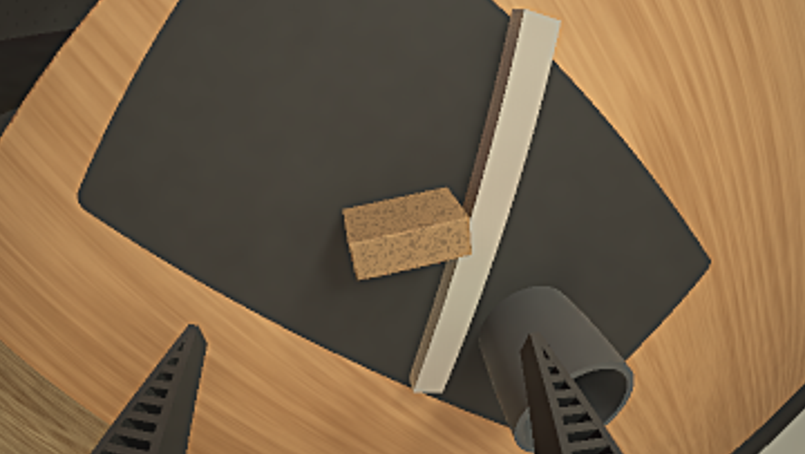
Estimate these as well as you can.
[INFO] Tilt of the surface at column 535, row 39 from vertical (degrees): 90
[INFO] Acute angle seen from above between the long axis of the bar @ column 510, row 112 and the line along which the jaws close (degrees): 81
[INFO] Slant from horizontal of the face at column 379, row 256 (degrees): 0
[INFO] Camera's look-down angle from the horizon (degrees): 61
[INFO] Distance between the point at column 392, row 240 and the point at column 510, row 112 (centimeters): 8
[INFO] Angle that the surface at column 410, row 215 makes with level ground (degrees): 90
